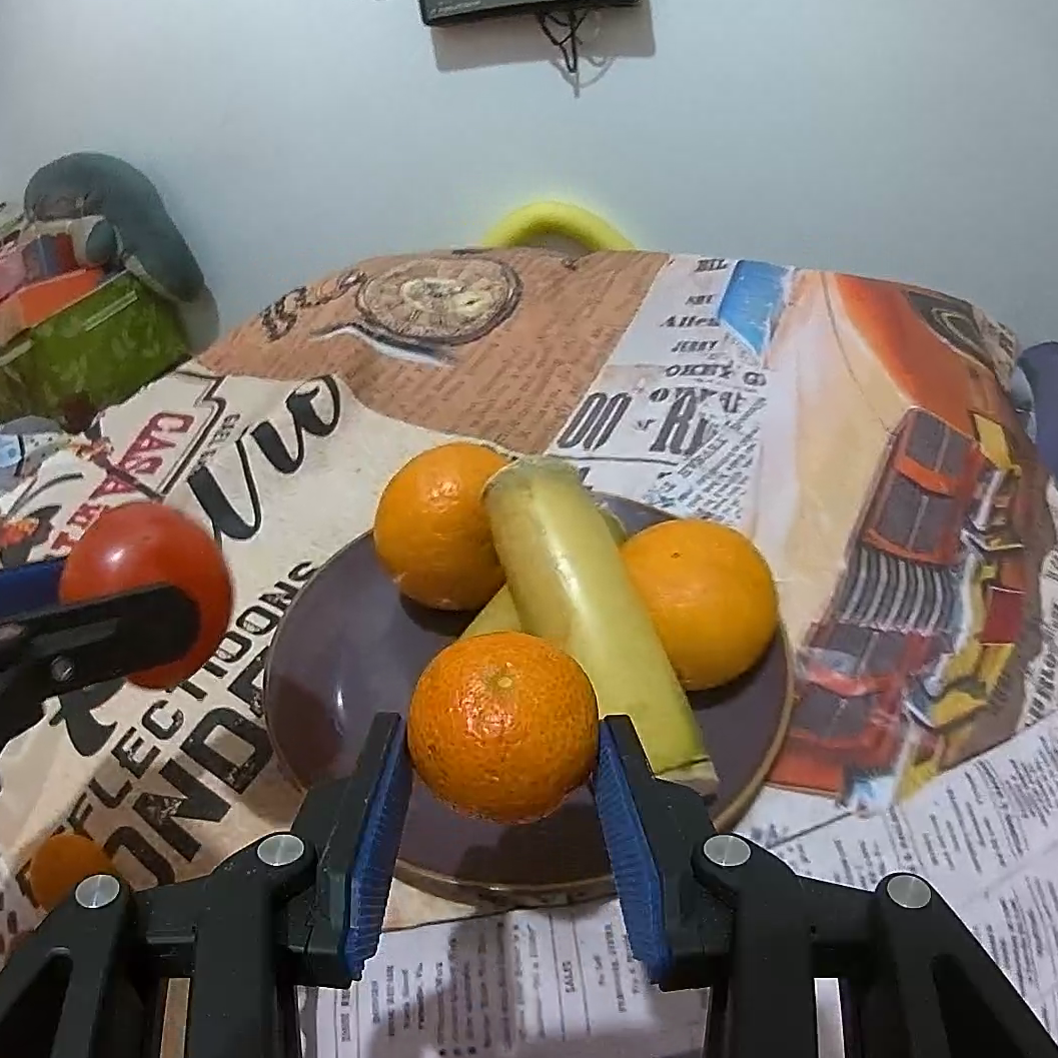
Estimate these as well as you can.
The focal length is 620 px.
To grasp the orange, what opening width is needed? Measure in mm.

35 mm.

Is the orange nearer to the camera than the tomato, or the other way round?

The orange.

